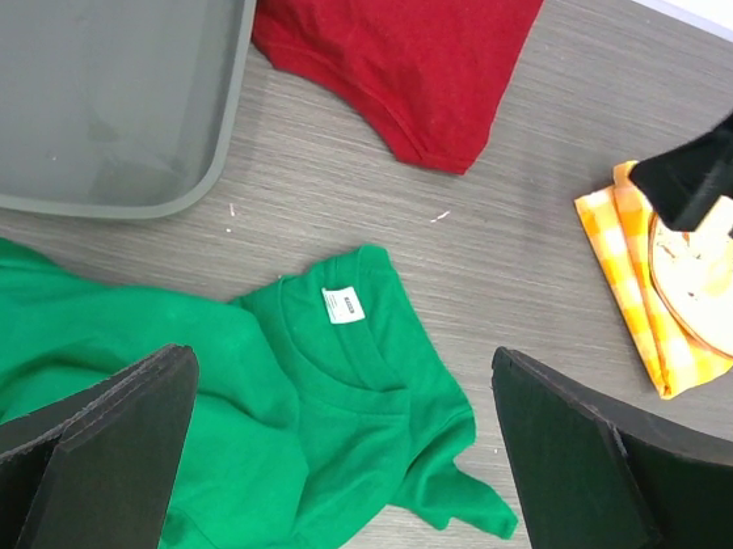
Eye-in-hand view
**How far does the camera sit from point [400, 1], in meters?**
I'd estimate 0.433 meters.

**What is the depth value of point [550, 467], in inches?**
It's about 4.2 inches away.

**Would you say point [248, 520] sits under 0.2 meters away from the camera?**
No

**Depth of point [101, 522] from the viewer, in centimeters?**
The camera is 9.0 centimeters from point [101, 522].

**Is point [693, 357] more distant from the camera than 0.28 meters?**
Yes

